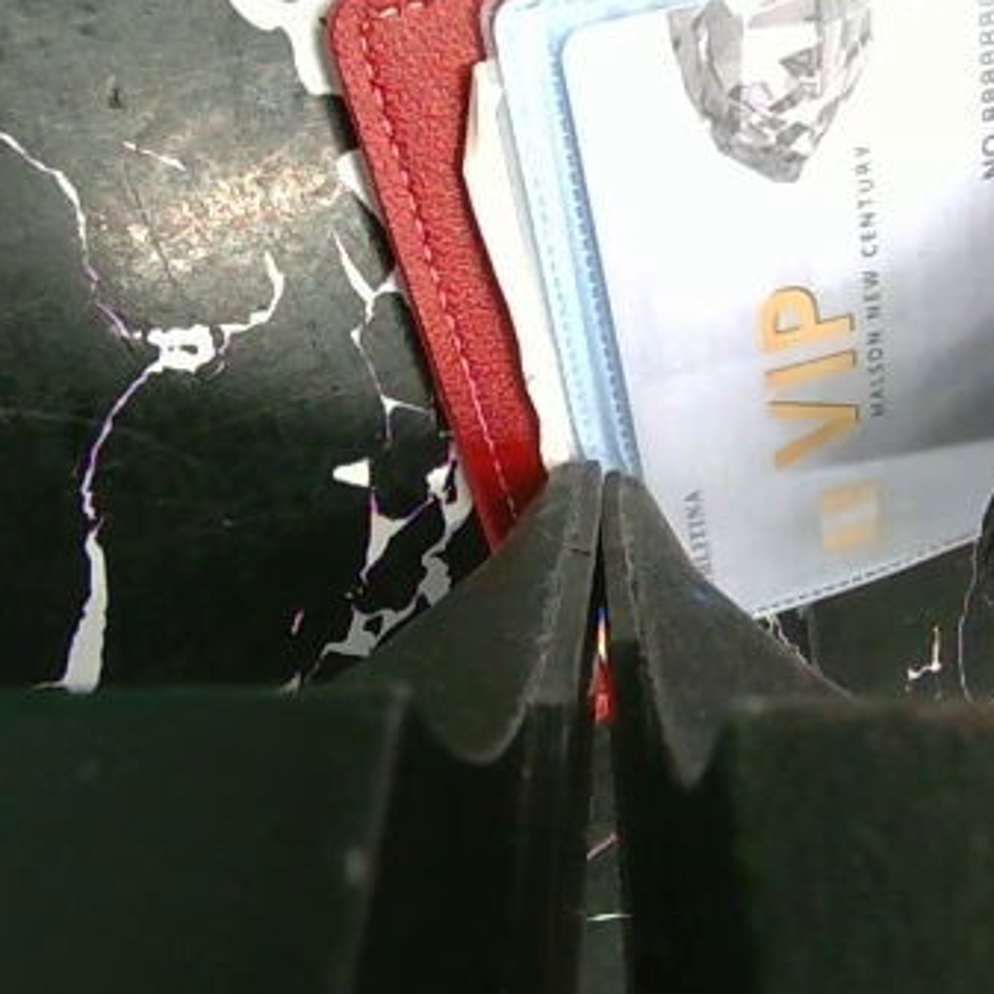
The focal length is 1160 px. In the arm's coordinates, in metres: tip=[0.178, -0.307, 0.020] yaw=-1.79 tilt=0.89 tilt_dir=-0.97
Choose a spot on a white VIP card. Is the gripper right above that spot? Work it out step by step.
White VIP card: at (827, 290)
Spot straight below the gripper: (569, 484)
Offset right in the picture ≈ 0.019 m
Offset up in the picture ≈ 0.028 m
Picture right, in the arm's axes = (cos(yaw), sin(yaw)) = (cos(-1.79), sin(-1.79)) = (-0.217, -0.976)
Picture up, in the arm's axes = (-sin(yaw), cos(yaw)) = (0.976, -0.217)
Move = offset right * picture right + offset up * picture up = 0.019 * (-0.217, -0.976) + 0.028 * (0.976, -0.217) = (0.023, -0.025) m
New position = tip + move = (0.178, -0.307) + (0.023, -0.025) = (0.201, -0.332) m
Distance to move = sqrt(0.023^2 + (-0.025)^2) = 0.034 m
Lined up (within 0.02 m)? 0.034 >= 0.02, so no
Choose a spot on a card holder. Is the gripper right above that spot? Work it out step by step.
Card holder: at (414, 231)
Spot straight below the gripper: (569, 484)
Offset right in the picture ≈ -0.026 m
Offset up in the picture ≈ 0.036 m
Picture right, in the arm's axes = (cos(yaw), sin(yaw)) = (cos(-1.79), sin(-1.79)) = (-0.217, -0.976)
Picture up, in the arm's axes = (-sin(yaw), cos(yaw)) = (0.976, -0.217)
Move = offset right * picture right + offset up * picture up = -0.026 * (-0.217, -0.976) + 0.036 * (0.976, -0.217) = (0.041, 0.018) m
New position = tip + move = (0.178, -0.307) + (0.041, 0.018) = (0.219, -0.289) m
Distance to move = sqrt(0.041^2 + 0.018^2) = 0.045 m
Lined up (within 0.02 m)? 0.045 >= 0.02, so no
